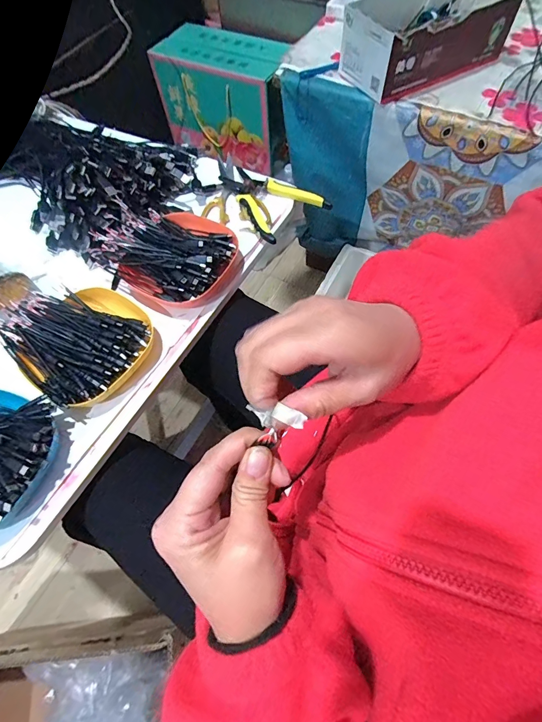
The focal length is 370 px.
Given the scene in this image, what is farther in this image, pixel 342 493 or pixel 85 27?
pixel 85 27

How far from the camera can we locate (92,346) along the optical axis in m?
0.414

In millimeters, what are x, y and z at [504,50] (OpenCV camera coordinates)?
(406, -541, 652)

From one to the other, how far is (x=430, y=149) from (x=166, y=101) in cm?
69.7

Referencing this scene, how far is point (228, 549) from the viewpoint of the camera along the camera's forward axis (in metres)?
0.197

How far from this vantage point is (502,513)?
0.187 metres

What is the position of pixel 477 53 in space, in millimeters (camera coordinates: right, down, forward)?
(342, -511, 621)

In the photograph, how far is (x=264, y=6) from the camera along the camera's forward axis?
2.768 ft

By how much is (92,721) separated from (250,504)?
53.0cm

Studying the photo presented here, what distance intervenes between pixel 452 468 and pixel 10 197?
0.710m

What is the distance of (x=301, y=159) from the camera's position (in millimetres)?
789

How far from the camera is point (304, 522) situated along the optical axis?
1.078ft

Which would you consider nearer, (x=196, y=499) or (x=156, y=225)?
(x=196, y=499)

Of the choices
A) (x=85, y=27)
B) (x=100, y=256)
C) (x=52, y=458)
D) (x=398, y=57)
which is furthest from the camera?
(x=85, y=27)

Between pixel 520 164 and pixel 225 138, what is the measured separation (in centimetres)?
67.2

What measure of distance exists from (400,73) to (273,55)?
36.7 centimetres

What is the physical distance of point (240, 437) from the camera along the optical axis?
214 mm

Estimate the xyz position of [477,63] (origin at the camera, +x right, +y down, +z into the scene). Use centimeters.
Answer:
(35.0, -50.5, 63.4)

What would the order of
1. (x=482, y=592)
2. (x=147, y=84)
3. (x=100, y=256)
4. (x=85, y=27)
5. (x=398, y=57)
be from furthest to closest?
(x=147, y=84), (x=85, y=27), (x=398, y=57), (x=100, y=256), (x=482, y=592)

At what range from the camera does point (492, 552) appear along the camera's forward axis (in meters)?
0.176

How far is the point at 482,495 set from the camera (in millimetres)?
198

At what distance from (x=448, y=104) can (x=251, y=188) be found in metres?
0.356

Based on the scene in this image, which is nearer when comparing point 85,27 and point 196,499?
point 196,499
